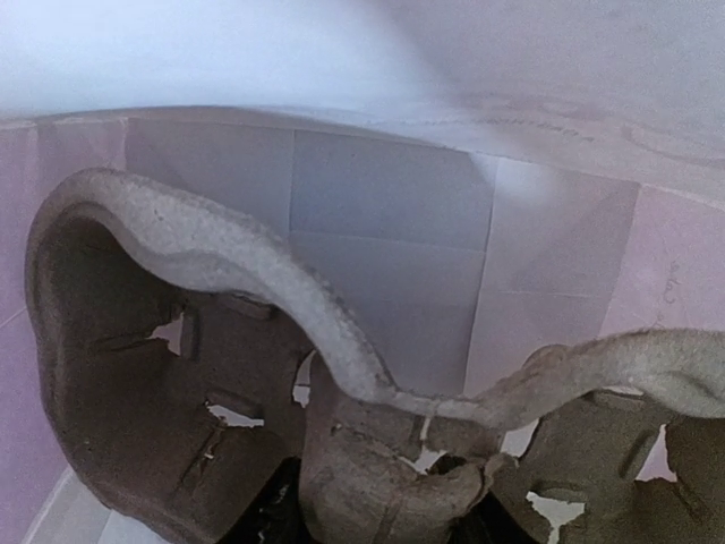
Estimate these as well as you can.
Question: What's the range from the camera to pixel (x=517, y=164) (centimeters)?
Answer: ~13.0 cm

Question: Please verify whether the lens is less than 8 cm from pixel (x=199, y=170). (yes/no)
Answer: No

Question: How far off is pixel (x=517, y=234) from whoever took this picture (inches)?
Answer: ~5.5 in

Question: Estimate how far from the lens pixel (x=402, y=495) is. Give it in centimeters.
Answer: ~6.3 cm

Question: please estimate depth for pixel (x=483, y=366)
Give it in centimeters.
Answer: ~15.7 cm

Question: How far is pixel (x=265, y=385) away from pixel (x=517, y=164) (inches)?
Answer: ~4.5 in

